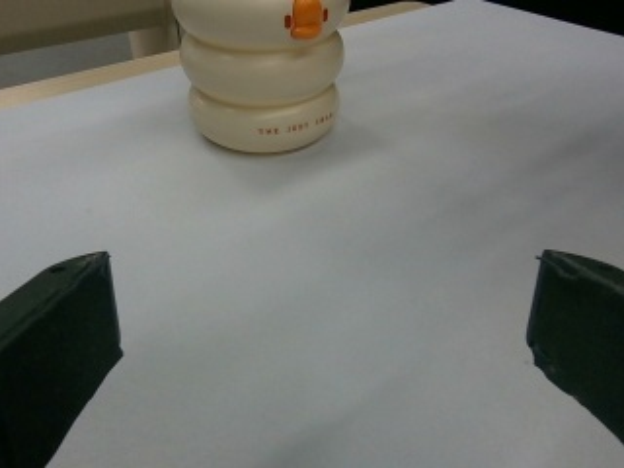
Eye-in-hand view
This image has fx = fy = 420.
the depth at the holder at column 266, row 88?
roughly 24.2 cm
quick q: point column 615, row 404 farther from cam than point column 234, row 84?
no
What's the z-distance of point column 468, row 133 from the camera?
roughly 31.1 cm
How much distance lies between the holder at column 266, row 88 and point column 234, row 84, point to point?
roughly 1.8 cm
camera distance: point column 402, row 234 less than point column 88, row 416?
no
